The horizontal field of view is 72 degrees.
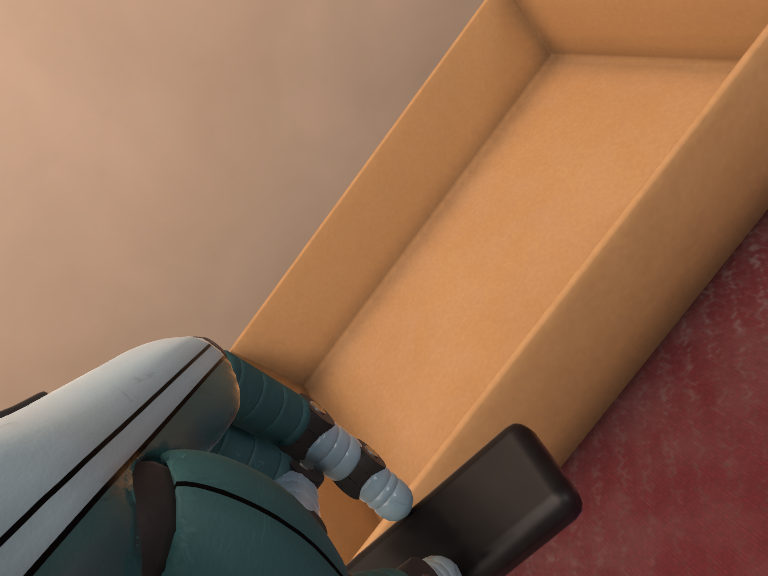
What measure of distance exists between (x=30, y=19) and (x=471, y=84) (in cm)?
75.6

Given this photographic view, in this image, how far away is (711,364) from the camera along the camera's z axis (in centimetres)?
38.9

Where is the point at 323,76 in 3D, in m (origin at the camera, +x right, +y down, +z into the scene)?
(-0.128, -0.446, 1.118)

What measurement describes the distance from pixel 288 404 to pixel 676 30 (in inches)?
21.47

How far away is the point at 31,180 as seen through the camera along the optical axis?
38.12 inches

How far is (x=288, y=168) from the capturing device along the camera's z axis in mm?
1163

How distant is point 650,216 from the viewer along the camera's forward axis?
1.159 feet

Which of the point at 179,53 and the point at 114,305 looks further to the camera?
the point at 114,305

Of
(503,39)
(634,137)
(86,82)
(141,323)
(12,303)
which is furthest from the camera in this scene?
(141,323)

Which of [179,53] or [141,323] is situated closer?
[179,53]

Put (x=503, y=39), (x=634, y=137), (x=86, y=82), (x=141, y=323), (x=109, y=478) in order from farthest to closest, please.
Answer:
(x=141, y=323) → (x=86, y=82) → (x=503, y=39) → (x=634, y=137) → (x=109, y=478)

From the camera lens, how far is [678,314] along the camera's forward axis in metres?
0.413

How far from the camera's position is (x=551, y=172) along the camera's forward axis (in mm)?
587

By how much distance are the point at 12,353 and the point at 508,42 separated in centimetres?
108.7

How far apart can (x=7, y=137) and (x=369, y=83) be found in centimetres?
69.7

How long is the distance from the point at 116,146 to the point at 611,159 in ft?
2.904

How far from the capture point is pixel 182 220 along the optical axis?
1.110m

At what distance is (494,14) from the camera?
629 millimetres

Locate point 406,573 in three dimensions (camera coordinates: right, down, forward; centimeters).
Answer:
(0.5, 6.0, 11.1)

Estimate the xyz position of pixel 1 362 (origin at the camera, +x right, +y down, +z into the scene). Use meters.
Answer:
(-0.771, 0.150, 1.068)

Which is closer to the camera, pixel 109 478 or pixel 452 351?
pixel 109 478

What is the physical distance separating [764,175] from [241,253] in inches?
39.52

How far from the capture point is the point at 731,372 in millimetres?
377
